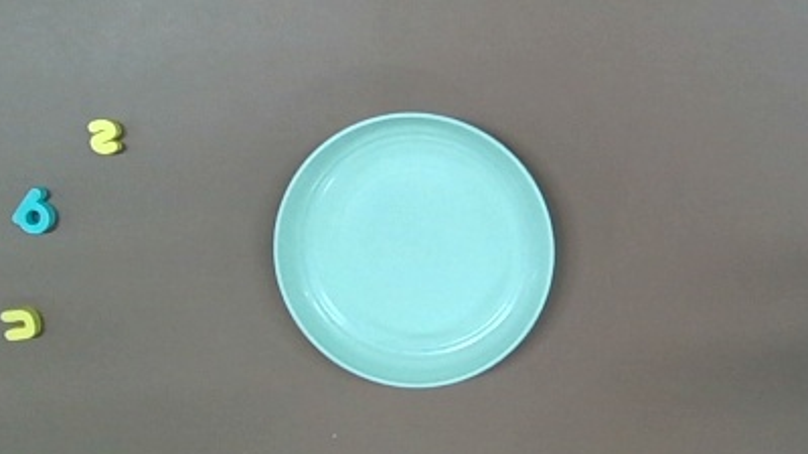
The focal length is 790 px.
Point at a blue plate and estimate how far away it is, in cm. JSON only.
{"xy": [412, 223], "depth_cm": 56.9}
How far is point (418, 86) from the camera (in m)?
0.560
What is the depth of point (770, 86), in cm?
55.9
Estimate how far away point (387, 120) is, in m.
0.543
